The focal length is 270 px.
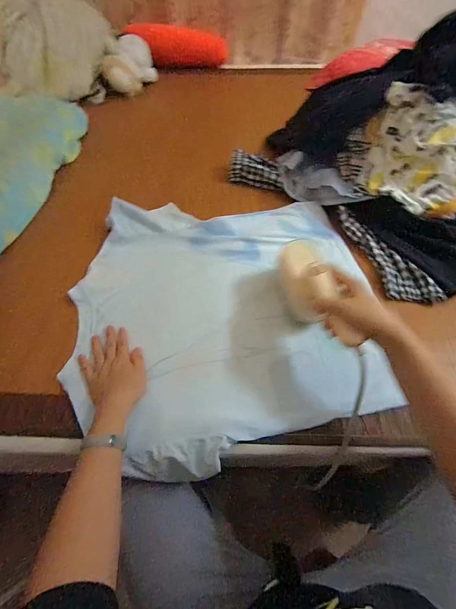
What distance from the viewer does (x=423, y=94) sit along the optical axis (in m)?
0.482

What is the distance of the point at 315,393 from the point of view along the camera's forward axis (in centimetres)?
43.1

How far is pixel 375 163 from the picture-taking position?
55.6cm

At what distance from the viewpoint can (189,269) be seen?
565 millimetres

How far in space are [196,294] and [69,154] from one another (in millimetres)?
605

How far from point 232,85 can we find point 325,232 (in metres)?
0.820

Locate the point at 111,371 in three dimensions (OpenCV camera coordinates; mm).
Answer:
(-187, 107, 435)

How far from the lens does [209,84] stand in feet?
3.465

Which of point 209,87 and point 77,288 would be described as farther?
point 209,87

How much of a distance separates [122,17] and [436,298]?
1444 mm

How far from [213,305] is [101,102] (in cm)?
89.3

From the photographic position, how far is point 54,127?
0.811m

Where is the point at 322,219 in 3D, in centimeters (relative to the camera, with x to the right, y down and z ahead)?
(22.1, -19.7, 63.0)

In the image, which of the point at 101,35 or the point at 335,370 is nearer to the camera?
the point at 335,370

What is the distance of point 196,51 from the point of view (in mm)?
1093

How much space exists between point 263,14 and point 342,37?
34.2 centimetres

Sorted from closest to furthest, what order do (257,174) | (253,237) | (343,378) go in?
1. (343,378)
2. (253,237)
3. (257,174)

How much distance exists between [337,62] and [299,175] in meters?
0.625

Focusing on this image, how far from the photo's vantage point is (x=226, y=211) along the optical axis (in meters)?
0.676

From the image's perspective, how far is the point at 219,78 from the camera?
42.39 inches

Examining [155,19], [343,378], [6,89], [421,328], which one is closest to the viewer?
[343,378]

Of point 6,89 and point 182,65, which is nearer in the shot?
point 6,89

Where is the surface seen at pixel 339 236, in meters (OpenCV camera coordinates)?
(0.251, -0.152, 0.607)
